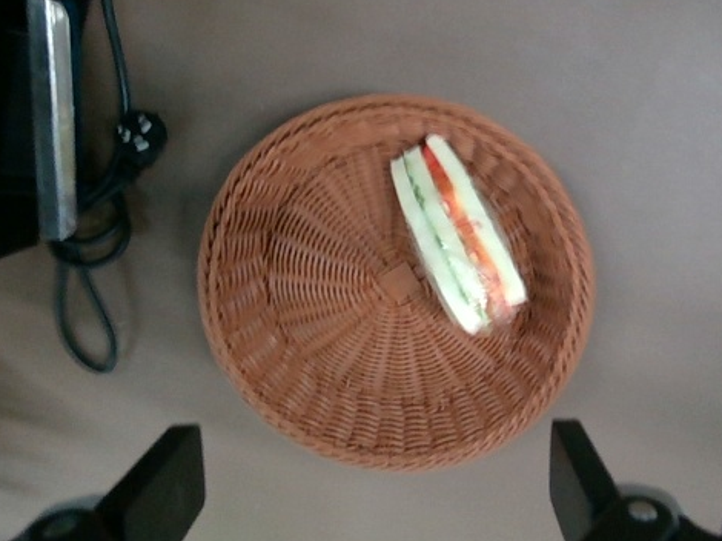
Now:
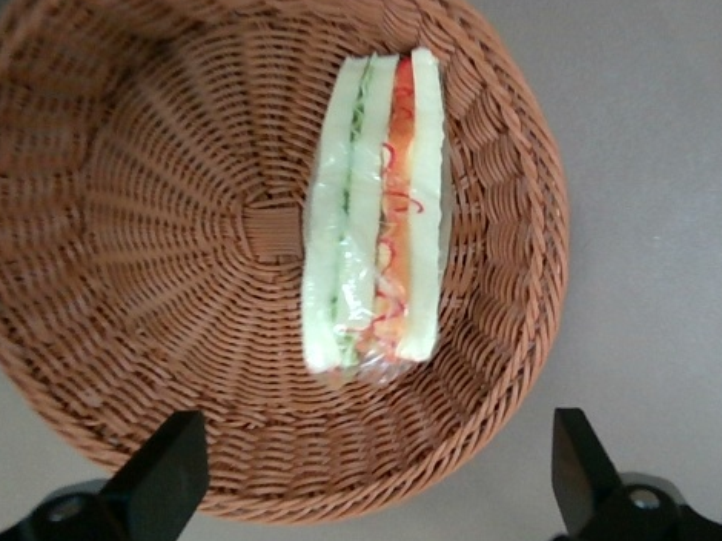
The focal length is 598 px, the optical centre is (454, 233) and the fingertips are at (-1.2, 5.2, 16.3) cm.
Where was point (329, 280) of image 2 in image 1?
[454, 284]
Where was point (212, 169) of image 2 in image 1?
[345, 265]
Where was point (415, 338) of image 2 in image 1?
[514, 294]
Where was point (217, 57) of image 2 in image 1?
[316, 200]
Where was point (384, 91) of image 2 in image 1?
[423, 170]
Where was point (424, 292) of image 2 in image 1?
[505, 266]
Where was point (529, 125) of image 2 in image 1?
[513, 147]
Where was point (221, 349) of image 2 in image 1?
[401, 370]
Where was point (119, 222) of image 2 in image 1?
[305, 324]
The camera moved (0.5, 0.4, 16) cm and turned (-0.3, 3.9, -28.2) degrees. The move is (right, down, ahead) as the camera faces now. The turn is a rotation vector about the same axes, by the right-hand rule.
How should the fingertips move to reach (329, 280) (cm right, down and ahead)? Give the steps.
Match in image 1: (454, 284)
Lens distortion: small
With the camera's turn undone = (454, 284) rotated by (0.3, -3.9, 28.2) degrees = (391, 265)
Shift in x = 391 − 329 = 62 px
Pixels from centre = 391 − 454 = -63 px
Depth = (focal length × move right − pixels from centre × move ahead) ÷ shift = (598 × 0.5 − (-63) × 16) ÷ 62 = (299 − (-1008)) ÷ 62 = 1307 ÷ 62 = 21.1 cm
Right of the camera = (x − centre x) × depth ÷ focal length = (329 − 454) × 21.1 ÷ 598 = -4.4 cm
Down from the camera = (y − centre y) × depth ÷ focal length = (280 − 233) × 21.1 ÷ 598 = 1.7 cm
Offset = (right, down, depth) − fingertips = (-4.4, 1.7, 21.1) − (-1.2, 5.2, 16.3) = (-3.2, -3.5, 4.8) cm
Would the fingertips close on that exact spot? no
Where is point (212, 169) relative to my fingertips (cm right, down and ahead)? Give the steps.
Match in image 1: (345, 265)
Lens distortion: small
With the camera's turn undone = (345, 265) rotated by (0.3, -3.9, 28.2) degrees = (302, 196)
Shift in x = 302 − 212 = 90 px
Pixels from centre = 302 − 454 = -152 px
Depth = (focal length × move right − pixels from centre × move ahead) ÷ shift = (598 × 0.5 − (-152) × 16) ÷ 90 = (299 − (-2432)) ÷ 90 = 2731 ÷ 90 = 30.3 cm
Right of the camera = (x − centre x) × depth ÷ focal length = (212 − 454) × 30.3 ÷ 598 = -12.3 cm
Down from the camera = (y − centre y) × depth ÷ focal length = (169 − 233) × 30.3 ÷ 598 = -3.2 cm
Offset = (right, down, depth) − fingertips = (-12.3, -3.2, 30.3) − (-1.2, 5.2, 16.3) = (-11.1, -8.4, 14.0) cm
Would the fingertips close on that exact spot? no
